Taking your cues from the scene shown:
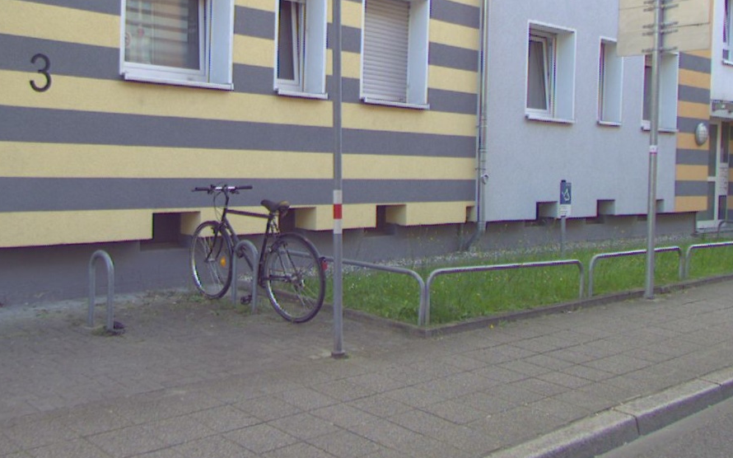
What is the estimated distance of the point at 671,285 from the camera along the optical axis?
31.4 ft

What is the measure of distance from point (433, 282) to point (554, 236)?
3.22 meters

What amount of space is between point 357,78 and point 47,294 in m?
4.25

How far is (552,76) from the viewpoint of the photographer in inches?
515

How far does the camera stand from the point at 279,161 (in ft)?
28.1

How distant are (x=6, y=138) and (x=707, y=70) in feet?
44.0

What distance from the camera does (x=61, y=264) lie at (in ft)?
22.5

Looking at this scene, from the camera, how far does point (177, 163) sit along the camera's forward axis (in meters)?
7.52

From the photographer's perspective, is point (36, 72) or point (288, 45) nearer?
point (36, 72)

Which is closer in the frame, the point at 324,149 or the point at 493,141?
the point at 324,149

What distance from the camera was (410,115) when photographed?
10.1 meters

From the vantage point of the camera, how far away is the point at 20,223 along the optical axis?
6.36 meters

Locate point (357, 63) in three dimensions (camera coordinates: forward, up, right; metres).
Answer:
(9.32, 1.82, -0.12)

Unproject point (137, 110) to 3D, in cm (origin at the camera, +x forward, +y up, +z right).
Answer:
(712, 102, -207)

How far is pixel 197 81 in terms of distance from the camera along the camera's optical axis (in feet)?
24.8

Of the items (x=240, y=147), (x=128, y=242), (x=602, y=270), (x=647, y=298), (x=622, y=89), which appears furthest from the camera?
(x=622, y=89)

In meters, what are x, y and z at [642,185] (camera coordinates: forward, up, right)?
(14.46, 0.73, 4.54)

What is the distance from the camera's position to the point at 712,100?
1612cm

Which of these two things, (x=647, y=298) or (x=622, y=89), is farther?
(x=622, y=89)

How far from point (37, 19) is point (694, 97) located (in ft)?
41.5

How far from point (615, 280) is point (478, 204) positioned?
2.40 meters

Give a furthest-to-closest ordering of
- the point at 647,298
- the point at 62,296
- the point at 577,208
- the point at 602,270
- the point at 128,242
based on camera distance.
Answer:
the point at 577,208 > the point at 602,270 > the point at 647,298 > the point at 128,242 > the point at 62,296

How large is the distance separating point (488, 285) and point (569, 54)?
236 inches
